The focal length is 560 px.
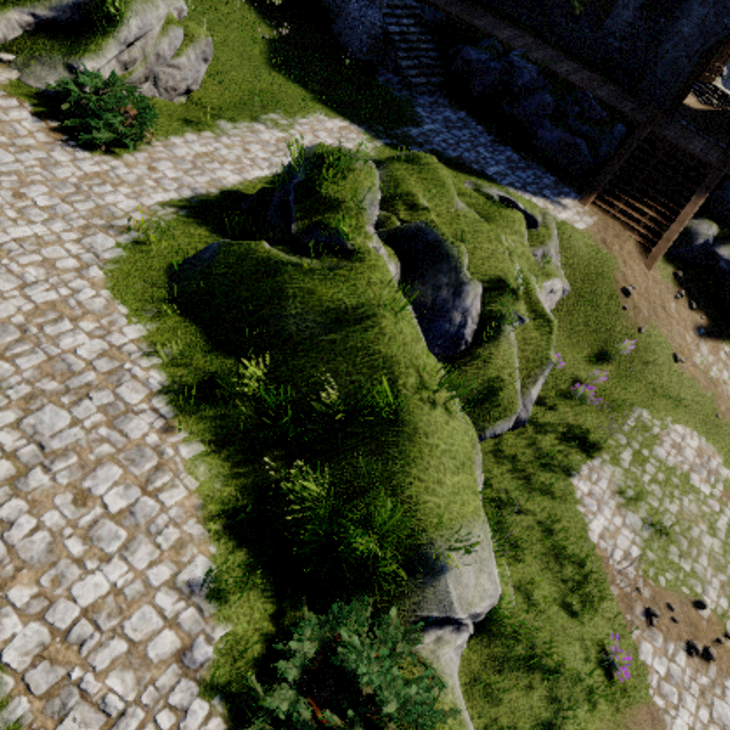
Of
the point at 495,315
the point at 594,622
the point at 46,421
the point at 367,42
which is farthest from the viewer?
the point at 367,42

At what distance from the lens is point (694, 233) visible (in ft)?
61.7

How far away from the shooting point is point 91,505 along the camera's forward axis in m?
6.73

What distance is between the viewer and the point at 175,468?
7.38 m

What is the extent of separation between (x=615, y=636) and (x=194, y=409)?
908cm

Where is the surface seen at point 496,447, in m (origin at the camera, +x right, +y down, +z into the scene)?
(3.16, 1.97, 13.15)

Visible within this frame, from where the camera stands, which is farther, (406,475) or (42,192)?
(42,192)

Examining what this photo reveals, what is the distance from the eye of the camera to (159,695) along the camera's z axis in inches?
233

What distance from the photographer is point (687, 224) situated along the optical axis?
19.1 metres

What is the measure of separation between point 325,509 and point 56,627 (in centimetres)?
316

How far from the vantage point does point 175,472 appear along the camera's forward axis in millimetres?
7361

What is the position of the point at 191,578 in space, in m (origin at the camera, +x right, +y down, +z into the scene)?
(-2.04, 2.53, 6.68)

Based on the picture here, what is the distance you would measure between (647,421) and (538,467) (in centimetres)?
449

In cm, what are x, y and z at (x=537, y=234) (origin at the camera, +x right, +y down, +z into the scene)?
(507, -381, 1620)

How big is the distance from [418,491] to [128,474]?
3.72 meters

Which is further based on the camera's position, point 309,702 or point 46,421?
point 46,421

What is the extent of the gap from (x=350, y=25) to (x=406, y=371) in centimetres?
1782

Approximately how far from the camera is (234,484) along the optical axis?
7676 mm

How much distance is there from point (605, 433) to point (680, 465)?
263 centimetres

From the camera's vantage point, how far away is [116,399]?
7.72m

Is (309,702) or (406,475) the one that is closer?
(309,702)

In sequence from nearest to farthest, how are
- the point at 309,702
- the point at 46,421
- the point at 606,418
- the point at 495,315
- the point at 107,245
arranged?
the point at 309,702 → the point at 46,421 → the point at 107,245 → the point at 495,315 → the point at 606,418

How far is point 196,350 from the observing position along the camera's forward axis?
8.86 metres
